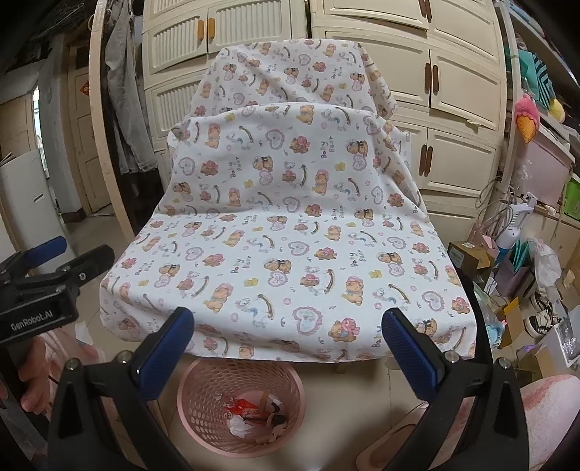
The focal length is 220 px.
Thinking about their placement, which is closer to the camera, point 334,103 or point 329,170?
point 329,170

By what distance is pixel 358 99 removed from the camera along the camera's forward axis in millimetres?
440

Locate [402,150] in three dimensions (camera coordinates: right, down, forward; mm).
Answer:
(237, -195, 386)

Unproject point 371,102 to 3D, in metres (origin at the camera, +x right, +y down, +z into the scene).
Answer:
(0.202, -0.347, 0.435)

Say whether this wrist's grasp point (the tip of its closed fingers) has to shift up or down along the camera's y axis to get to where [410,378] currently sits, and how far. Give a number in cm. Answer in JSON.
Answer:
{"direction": "down", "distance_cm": 2.0}

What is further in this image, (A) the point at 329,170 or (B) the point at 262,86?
(B) the point at 262,86

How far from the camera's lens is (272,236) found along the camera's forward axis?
368 millimetres

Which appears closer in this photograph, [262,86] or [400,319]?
[400,319]

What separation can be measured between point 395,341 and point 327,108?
1.146ft

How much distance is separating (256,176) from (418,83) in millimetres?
609

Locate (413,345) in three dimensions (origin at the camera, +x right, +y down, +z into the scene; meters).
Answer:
(0.051, 0.041, 0.073)

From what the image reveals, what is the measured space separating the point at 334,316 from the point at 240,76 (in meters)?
0.582

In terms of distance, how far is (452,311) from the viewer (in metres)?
0.216

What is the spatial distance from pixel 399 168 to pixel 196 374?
1.861 feet

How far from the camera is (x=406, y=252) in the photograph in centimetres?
31.9

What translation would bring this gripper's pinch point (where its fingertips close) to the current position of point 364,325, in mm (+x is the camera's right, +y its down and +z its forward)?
(81, 51, 91)

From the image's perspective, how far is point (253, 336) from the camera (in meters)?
0.240

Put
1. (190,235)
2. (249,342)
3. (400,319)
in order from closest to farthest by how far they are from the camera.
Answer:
(400,319) < (249,342) < (190,235)

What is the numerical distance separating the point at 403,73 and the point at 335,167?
488 millimetres

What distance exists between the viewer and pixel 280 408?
18.30 inches

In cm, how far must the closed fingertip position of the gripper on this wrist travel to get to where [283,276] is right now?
16.0

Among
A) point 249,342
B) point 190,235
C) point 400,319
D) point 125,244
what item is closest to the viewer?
point 400,319

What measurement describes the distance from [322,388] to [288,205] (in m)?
0.481

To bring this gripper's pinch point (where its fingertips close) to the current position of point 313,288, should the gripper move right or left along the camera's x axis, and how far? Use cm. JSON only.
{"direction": "right", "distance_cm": 2.9}

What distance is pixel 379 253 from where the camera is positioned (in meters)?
0.321

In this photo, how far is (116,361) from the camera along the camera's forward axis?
2.19 inches

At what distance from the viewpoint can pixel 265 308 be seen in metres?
0.246
